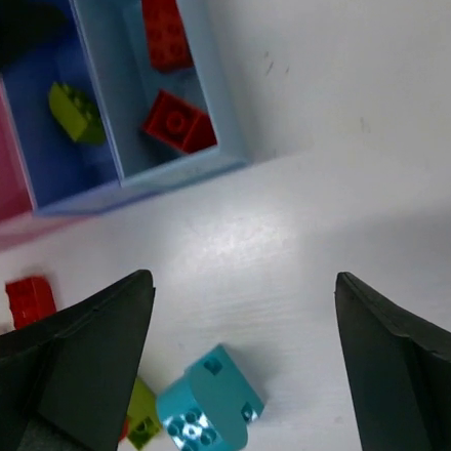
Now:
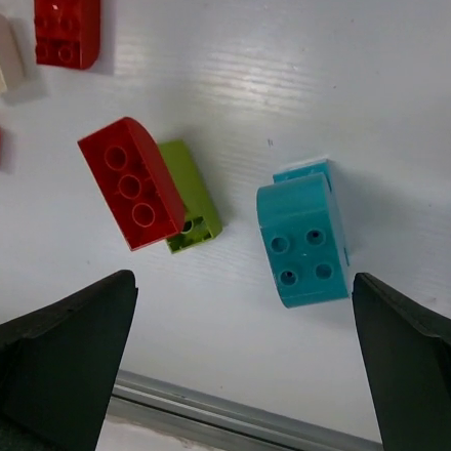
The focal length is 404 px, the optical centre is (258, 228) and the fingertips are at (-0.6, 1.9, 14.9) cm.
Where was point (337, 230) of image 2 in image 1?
[225, 398]
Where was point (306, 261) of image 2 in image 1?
[193, 437]
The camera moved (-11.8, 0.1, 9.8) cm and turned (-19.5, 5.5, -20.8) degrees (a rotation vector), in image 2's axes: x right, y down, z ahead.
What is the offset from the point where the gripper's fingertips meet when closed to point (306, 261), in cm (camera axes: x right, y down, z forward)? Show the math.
Match in image 1: (193, 437)
Lens distortion: small
Corrected for the turn = (193, 437) rotated by (19.5, -5.5, 20.8) degrees = (119, 250)
Disparity in x = 119 - 306 = -187 px
Pixels from centre = 119 - 258 = -139 px
Depth = (focal length * move right - pixels from centre * move ahead) / disparity = (404 * (-11.8) - (-139) * 9.8) / (-187) = (-4767.2 - (-1362.2)) / (-187) = -3405 / (-187) = 18.2 cm
Right of the camera = (x - centre x) * depth / focal length = (306 - 258) * 18.2 / 404 = 2.2 cm
Down from the camera = (y - centre y) * depth / focal length = (261 - 228) * 18.2 / 404 = 1.5 cm
From the fingertips = (right, down, depth) - fingertips = (2.2, 1.5, 18.2) - (-0.6, 1.9, 14.9) = (2.8, -0.4, 3.3) cm
Between the fingers? no
